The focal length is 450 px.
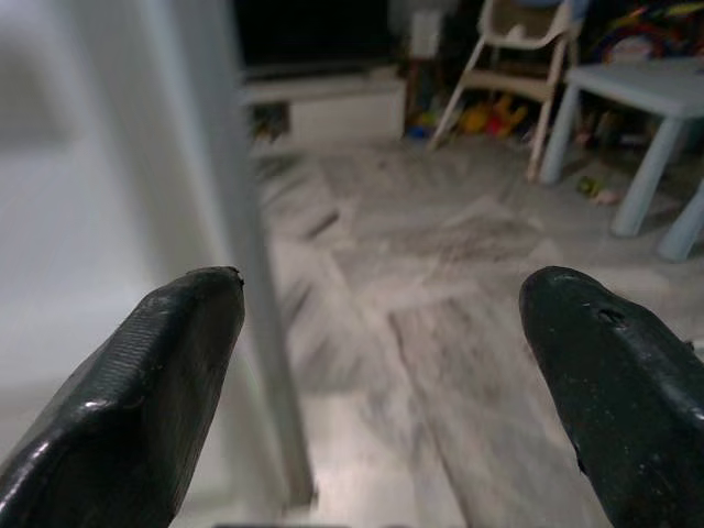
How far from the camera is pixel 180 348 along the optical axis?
0.067 meters

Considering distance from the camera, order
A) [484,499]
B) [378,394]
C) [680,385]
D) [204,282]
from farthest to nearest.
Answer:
[378,394]
[484,499]
[204,282]
[680,385]

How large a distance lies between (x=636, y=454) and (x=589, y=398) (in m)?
0.012

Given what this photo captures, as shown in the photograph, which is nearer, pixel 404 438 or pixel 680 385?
pixel 680 385

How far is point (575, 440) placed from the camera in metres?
0.080

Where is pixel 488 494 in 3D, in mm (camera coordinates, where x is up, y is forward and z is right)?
(-429, 826, 241)

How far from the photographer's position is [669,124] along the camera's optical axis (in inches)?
52.22

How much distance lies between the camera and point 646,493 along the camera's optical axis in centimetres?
6.2

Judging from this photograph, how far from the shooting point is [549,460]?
87.5cm

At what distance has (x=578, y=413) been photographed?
7.8 cm

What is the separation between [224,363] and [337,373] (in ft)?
3.210

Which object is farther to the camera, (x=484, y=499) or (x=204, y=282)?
(x=484, y=499)

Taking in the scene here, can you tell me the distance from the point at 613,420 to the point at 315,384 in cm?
99.0

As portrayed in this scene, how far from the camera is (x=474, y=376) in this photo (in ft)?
3.382

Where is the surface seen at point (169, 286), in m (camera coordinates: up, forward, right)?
(-0.004, 0.081, -0.034)

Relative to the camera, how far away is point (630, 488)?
0.065m

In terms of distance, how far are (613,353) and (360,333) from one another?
42.80 inches

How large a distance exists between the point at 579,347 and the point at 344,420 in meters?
0.925

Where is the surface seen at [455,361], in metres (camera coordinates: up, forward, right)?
(-0.234, 1.067, 0.232)

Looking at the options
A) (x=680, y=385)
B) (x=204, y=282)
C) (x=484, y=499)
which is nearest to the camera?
(x=680, y=385)

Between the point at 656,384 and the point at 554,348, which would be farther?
the point at 554,348

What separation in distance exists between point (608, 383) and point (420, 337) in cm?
108.1

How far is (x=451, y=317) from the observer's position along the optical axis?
1.190 m
